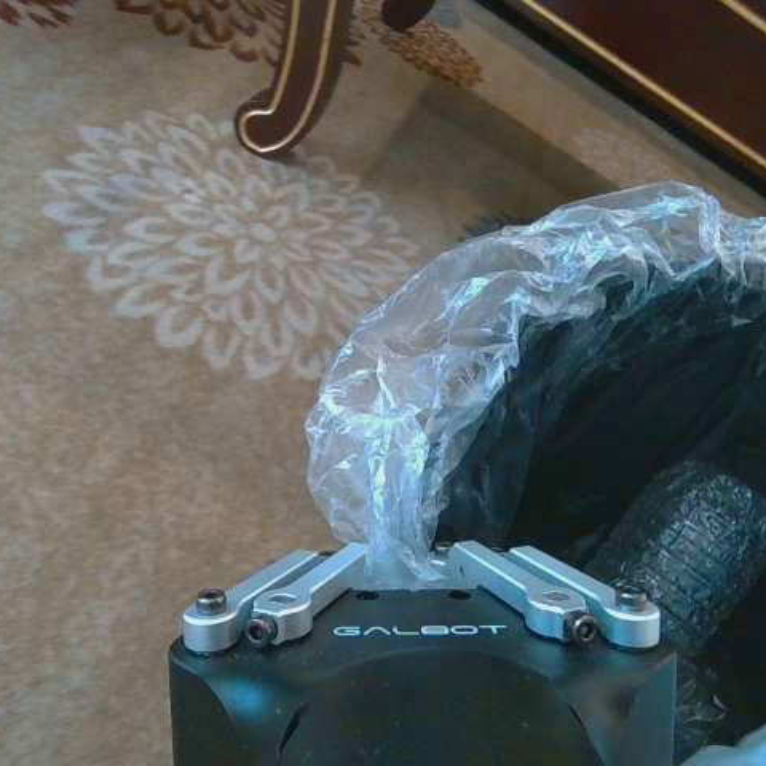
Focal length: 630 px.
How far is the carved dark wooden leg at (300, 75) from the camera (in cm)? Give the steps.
True span ≈ 7.2 cm
Endpoints: (278, 65), (333, 90)
Span in pixels = sqrt((333 - 278)^2 + (90 - 65)^2) = 60 px
Distance = focal length * true span / span in pixels = 630 * 7.2 / 60 = 75.6 cm
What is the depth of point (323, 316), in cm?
70.7
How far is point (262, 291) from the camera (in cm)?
68.9
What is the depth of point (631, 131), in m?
1.654
